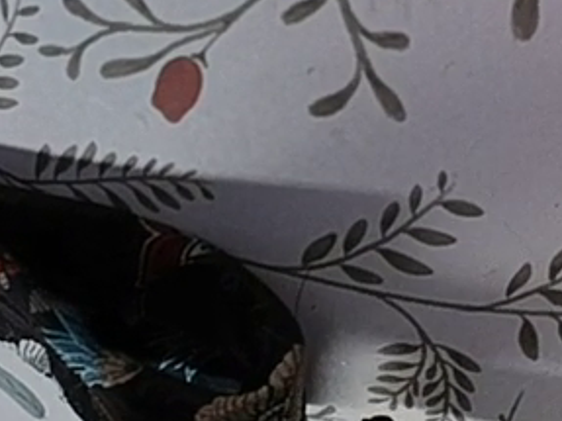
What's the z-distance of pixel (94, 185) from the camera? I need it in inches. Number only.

4.4

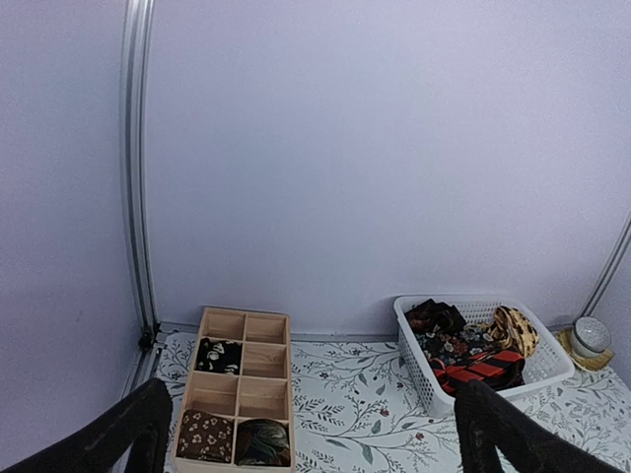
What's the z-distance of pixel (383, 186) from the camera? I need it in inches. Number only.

21.5

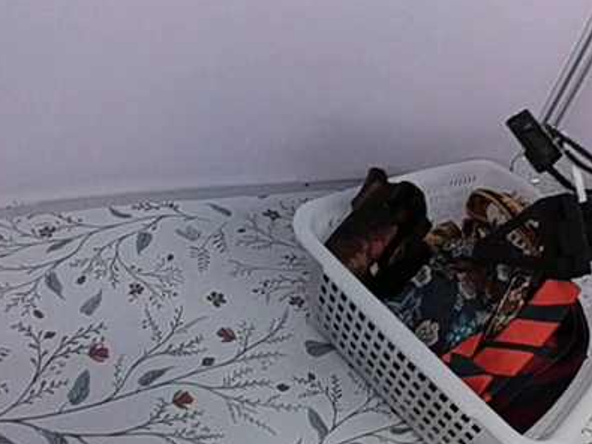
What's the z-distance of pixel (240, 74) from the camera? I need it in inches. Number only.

20.2

